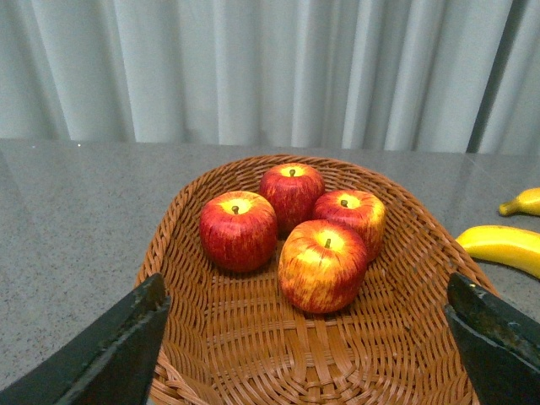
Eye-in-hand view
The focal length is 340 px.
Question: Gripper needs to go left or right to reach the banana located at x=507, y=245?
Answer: Right.

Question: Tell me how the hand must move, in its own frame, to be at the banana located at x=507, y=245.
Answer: 23.0 centimeters right, then 13.1 centimeters down, then 19.3 centimeters forward.

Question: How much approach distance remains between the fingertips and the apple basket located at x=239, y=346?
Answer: 8.4 centimeters.

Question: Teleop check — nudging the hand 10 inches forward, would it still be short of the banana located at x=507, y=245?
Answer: No.

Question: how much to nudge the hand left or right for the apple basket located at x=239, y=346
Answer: 3.1 centimeters left.

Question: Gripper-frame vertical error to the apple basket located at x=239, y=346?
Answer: 14.1 centimeters down.

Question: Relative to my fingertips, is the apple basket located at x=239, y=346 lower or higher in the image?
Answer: Lower.

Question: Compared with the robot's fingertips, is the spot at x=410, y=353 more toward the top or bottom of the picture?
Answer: Bottom.

